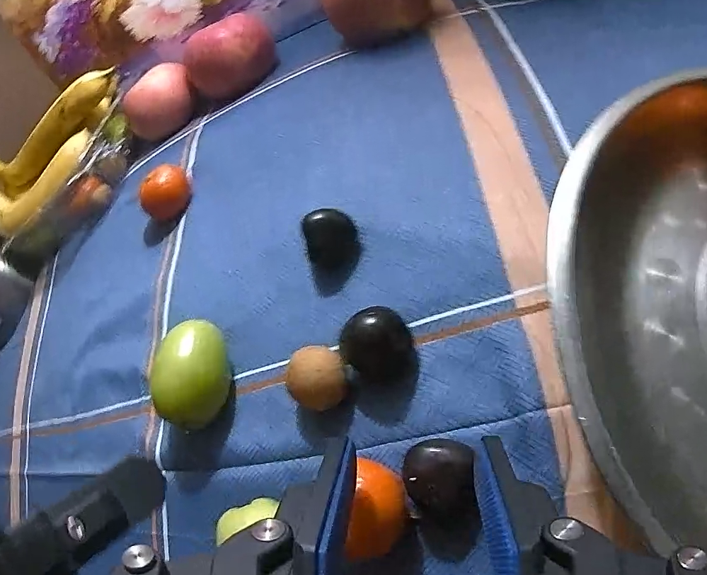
Determine the distance from the steel bowl near x=659, y=417 to the dark plum near x=439, y=476. Answer: Around 81 millimetres.
Tell me the distance between the tangerine near x=374, y=517 and the surface at x=384, y=178. Answer: Around 157 millimetres.
the steel bowl near x=659, y=417 vs the surface at x=420, y=379, which is further away Answer: The surface at x=420, y=379.
